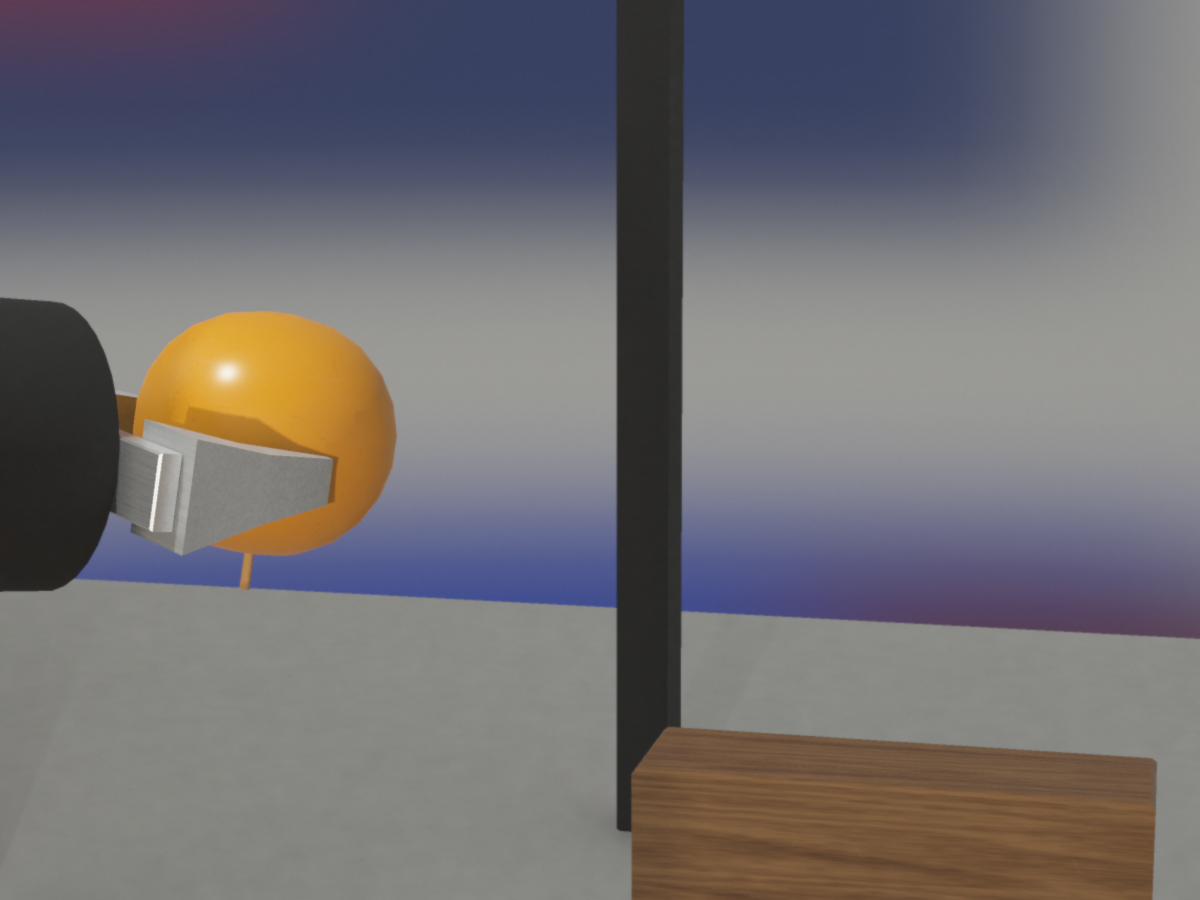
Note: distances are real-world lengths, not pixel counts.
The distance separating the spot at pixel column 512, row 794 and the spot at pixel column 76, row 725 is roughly 0.84 m.
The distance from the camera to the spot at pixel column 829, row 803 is 1.79 m.
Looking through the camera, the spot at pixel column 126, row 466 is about 0.53 m away.
